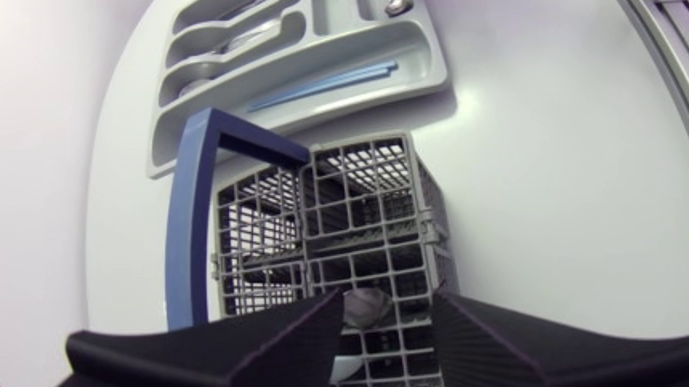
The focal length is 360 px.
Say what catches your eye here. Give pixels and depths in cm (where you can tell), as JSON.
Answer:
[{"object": "cutlery basket", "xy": [370, 207]}, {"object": "upright blue handle", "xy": [188, 215], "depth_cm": 12.7}]

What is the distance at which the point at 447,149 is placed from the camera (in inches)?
12.33

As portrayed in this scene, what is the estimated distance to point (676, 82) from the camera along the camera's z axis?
21.7 cm

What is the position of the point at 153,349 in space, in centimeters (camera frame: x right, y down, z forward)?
(-2.9, 2.3, 4.6)

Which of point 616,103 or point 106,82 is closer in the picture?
point 616,103

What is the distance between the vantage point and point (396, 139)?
20.7 cm

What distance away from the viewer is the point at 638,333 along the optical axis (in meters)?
0.207

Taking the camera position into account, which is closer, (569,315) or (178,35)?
(569,315)

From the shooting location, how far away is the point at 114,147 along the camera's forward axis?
0.564 meters

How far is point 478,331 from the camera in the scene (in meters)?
0.068

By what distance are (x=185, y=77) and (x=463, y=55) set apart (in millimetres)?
357

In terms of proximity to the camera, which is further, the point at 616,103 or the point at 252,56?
the point at 252,56

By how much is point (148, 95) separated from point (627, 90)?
67.6cm

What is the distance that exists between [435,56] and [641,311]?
0.942 feet

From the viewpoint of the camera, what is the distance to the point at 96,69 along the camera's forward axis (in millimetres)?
660

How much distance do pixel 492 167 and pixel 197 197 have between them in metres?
0.245

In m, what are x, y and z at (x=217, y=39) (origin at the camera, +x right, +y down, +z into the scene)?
(-0.188, -0.221, 0.470)

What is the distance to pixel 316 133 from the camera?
37.4 centimetres
